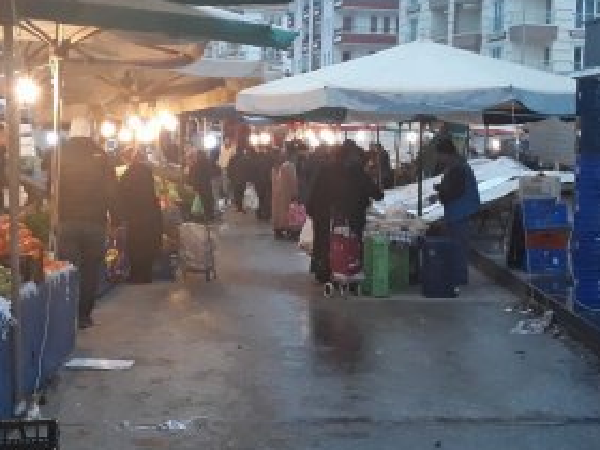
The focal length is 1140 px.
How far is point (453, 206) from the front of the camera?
12.9m

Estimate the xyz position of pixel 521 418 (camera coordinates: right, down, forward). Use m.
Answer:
(1.44, 1.26, 7.49)

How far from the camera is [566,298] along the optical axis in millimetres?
11479

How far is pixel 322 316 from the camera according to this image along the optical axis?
11.4 meters

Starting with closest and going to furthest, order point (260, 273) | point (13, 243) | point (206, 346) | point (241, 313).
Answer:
point (13, 243) < point (206, 346) < point (241, 313) < point (260, 273)

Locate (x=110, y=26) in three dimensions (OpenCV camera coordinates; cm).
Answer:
(-116, -121, 694)

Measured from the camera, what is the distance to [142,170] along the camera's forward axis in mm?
13039

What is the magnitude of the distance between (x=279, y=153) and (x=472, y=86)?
1381cm

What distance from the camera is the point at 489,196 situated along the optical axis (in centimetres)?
1620

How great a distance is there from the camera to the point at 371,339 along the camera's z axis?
1017 centimetres

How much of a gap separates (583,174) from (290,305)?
10.8ft

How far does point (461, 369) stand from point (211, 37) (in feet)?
11.1

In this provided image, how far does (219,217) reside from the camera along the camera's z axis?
23312 millimetres

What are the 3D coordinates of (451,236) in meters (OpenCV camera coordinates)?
(1.72, 0.13, 13.07)

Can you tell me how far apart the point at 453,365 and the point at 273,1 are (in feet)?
12.4

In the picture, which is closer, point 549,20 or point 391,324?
point 391,324

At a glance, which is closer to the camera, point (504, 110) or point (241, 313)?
point (241, 313)

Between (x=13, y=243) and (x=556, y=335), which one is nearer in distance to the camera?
(x=13, y=243)

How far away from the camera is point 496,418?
24.5 feet

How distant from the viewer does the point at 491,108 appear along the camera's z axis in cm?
1342

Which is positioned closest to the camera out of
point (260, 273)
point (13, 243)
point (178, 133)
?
point (13, 243)

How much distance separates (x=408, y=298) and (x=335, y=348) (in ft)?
9.91

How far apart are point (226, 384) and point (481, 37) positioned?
6380 cm
